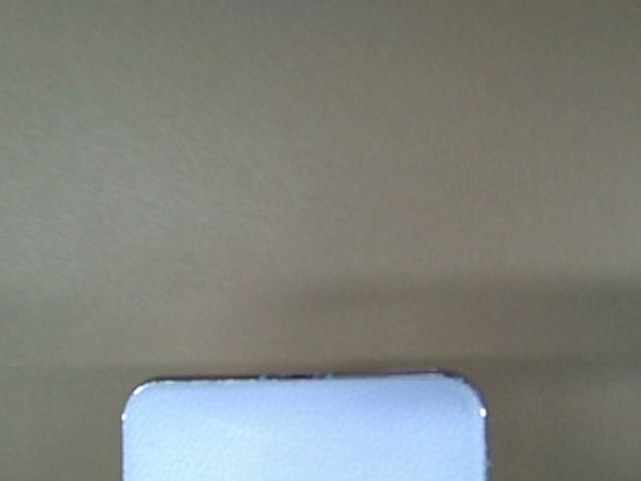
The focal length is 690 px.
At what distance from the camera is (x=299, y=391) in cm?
13.5

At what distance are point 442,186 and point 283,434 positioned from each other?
0.10 meters

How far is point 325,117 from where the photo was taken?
0.21 meters

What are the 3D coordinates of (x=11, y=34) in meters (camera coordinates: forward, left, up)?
(0.218, 0.093, 0.061)

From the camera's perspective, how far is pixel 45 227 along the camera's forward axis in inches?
8.56

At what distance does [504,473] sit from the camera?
0.21m

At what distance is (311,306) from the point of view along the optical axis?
212mm

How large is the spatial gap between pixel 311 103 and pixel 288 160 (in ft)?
0.06

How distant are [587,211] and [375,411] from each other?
11.2cm

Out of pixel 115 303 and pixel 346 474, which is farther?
pixel 115 303

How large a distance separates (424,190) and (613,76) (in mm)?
66

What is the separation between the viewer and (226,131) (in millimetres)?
214

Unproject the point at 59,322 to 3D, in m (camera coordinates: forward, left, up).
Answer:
(0.217, 0.082, -0.026)

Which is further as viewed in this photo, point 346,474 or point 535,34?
point 535,34

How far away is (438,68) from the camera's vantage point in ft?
0.69

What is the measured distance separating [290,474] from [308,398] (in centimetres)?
1.5

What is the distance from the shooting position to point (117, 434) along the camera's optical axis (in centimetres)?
21.5

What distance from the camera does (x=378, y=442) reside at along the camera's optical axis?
0.13 m

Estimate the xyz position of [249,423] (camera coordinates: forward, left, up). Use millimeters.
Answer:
(134, 14, -36)

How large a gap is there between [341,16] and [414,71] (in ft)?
0.09
